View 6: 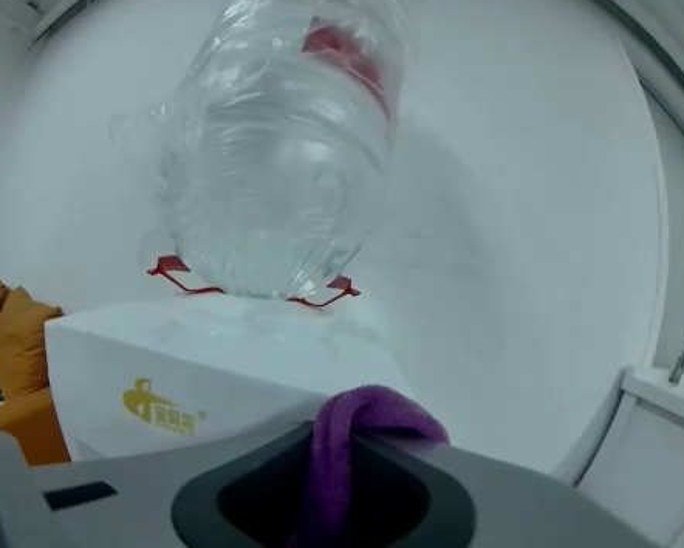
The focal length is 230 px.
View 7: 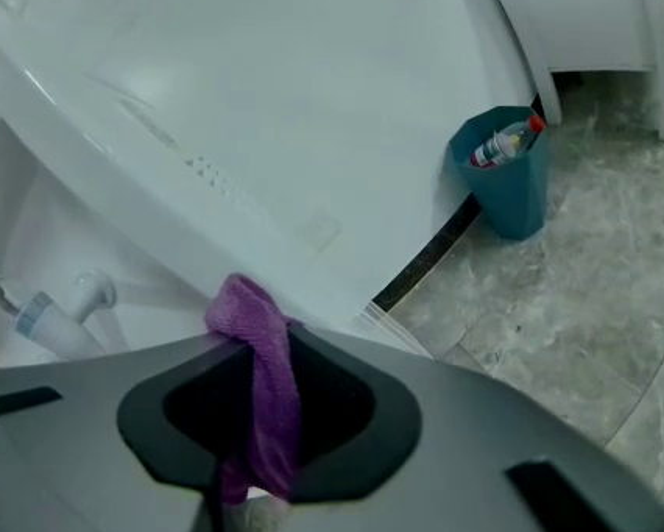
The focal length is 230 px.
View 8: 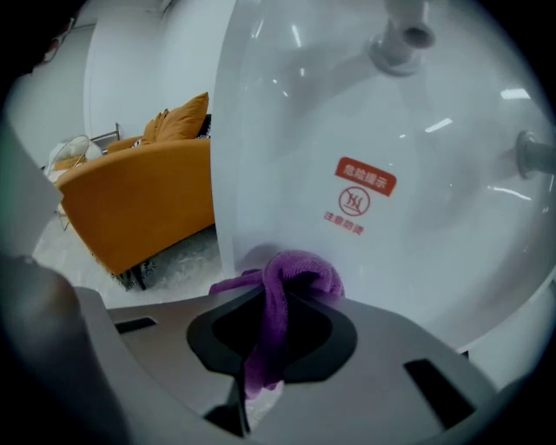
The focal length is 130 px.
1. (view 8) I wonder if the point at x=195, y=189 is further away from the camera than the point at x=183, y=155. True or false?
True.
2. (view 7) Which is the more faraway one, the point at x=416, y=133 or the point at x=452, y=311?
The point at x=452, y=311 is the more distant one.
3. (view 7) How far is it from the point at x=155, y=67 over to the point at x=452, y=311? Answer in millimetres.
851 millimetres
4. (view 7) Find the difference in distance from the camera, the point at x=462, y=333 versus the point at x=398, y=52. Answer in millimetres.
My estimate is 182 millimetres.
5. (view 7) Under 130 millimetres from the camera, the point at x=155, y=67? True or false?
False.
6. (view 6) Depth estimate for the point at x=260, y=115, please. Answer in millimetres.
Close to 142 millimetres.
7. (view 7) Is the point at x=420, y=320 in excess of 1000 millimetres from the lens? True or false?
False.
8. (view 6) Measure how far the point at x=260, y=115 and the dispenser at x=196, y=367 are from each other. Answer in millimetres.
Around 162 millimetres.
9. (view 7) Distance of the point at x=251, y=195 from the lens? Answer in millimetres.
The camera is 425 millimetres from the point at x=251, y=195.
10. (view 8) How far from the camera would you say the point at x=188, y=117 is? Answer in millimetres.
392 millimetres or so.
